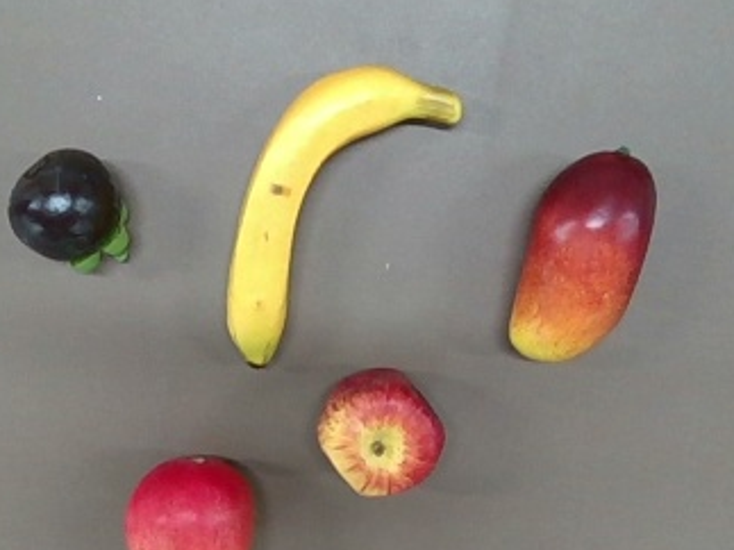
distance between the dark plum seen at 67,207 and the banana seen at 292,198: 12.1 cm
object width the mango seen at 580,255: 6.1 cm
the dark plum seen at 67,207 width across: 6.1 cm
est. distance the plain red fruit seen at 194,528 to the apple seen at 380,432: 11.7 cm
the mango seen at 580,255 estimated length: 11.5 cm
